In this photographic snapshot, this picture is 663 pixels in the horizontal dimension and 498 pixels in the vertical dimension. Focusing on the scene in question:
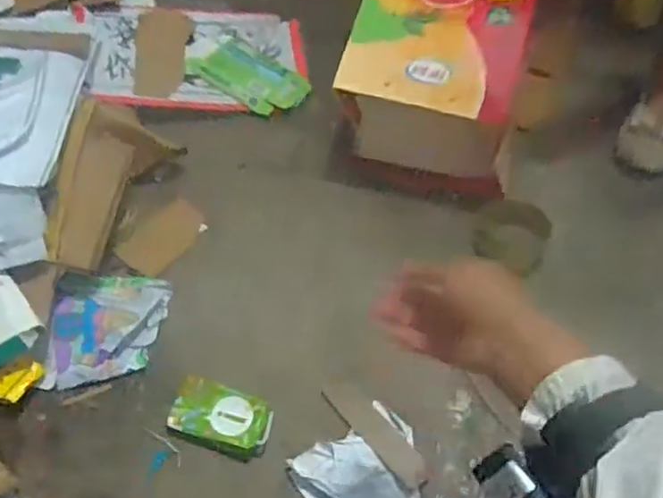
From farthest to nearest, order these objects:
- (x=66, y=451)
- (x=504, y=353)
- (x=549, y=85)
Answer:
(x=549, y=85), (x=66, y=451), (x=504, y=353)

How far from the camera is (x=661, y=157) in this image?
1001 millimetres

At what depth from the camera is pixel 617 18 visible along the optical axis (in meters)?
1.07

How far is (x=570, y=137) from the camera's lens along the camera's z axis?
1.12m

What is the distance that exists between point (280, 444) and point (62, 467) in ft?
0.84

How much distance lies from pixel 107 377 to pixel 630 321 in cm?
73.7

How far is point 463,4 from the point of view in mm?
948

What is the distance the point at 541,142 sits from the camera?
1.15 metres

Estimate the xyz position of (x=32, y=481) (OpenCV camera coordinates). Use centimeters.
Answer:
(-34.5, 26.6, 72.3)

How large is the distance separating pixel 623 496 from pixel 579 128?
0.86 m

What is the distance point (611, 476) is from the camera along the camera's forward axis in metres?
0.34

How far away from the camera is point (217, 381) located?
2.543ft

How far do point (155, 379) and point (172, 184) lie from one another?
30.7cm

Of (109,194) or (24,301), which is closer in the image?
(24,301)

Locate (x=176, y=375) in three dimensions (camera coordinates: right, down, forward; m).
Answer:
(-0.186, 0.152, 0.781)

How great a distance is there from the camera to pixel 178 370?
0.79 meters

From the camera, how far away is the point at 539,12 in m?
1.14

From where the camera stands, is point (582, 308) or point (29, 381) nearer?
point (29, 381)

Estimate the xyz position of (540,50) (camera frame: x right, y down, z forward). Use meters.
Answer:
(0.327, -0.307, 1.148)

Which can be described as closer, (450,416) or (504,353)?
(504,353)

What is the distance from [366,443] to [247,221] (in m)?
0.31

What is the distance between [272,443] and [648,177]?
26.15 inches

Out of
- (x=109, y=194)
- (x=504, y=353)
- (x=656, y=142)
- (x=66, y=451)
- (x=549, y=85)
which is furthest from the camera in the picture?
(x=549, y=85)
